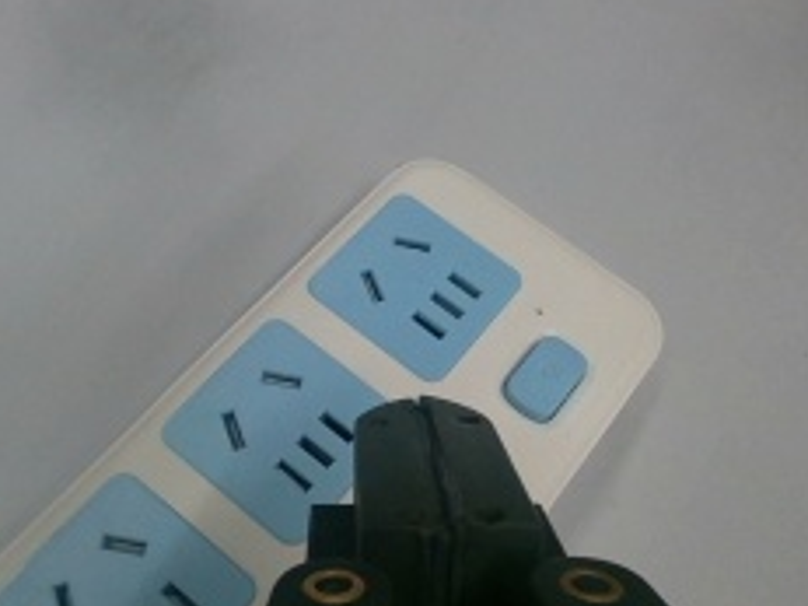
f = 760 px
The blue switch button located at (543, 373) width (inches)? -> ~0.5 inches
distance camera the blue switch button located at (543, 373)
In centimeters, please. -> ~15.2 centimeters
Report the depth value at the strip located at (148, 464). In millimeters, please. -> ~140 millimeters
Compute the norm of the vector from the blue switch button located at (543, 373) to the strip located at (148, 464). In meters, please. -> ~0.079 meters
